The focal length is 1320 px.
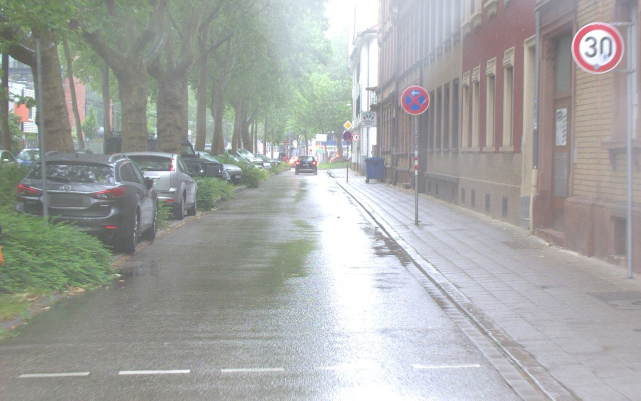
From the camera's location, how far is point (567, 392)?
9.10m

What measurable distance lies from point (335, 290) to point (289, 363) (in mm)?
5379

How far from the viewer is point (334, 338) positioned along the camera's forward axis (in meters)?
11.8

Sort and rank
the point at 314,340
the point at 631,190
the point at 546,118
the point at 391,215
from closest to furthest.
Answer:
the point at 314,340, the point at 631,190, the point at 546,118, the point at 391,215

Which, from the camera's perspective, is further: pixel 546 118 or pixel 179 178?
pixel 179 178

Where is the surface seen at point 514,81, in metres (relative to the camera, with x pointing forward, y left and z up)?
(27.86, -4.10, 2.49)

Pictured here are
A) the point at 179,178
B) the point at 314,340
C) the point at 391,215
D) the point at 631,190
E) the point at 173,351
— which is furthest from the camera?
the point at 391,215

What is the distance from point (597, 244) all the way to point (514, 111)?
31.1 ft

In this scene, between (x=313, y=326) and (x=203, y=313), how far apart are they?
4.44ft

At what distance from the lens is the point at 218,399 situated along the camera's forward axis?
8773 millimetres

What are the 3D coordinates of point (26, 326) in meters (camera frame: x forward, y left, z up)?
(12.54, 2.78, -1.18)

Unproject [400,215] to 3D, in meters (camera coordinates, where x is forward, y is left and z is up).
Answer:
(32.50, -1.97, -0.37)

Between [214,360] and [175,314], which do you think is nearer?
[214,360]

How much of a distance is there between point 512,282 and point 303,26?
4782 cm

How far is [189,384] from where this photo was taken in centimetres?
955

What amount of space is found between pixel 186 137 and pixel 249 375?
34.9 meters

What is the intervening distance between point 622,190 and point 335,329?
693 cm

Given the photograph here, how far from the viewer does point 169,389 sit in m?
9.28

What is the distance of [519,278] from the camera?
54.1ft

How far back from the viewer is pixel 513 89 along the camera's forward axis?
91.9 feet

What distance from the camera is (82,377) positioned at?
9771 millimetres

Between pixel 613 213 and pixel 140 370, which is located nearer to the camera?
pixel 140 370

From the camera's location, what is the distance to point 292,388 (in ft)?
30.3
